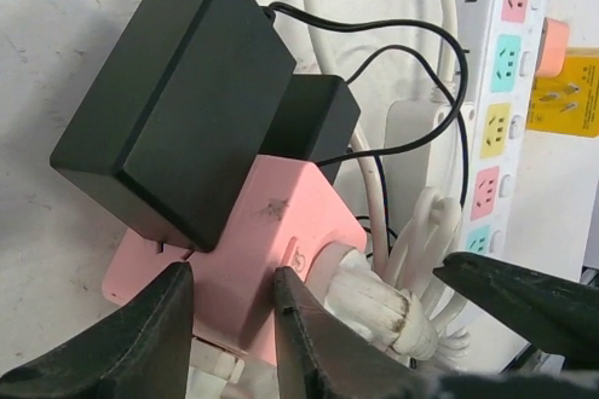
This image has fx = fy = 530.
### Should someone who says the yellow plug at 579,99 appears right of the gripper in the wrist camera view be corrected?
No

### A mislabeled point sits on the pink plug at 289,217 although it was supposed to mark the yellow plug at 579,99. Is the mistake an offset to the left or right?
Left

### If the black adapter at 157,146 had to be moved to sit on the centre marker, should it go left or right?
Right

### Which way should the black adapter at 157,146 slide to get farther from the centre of the photo, left or right?
Left

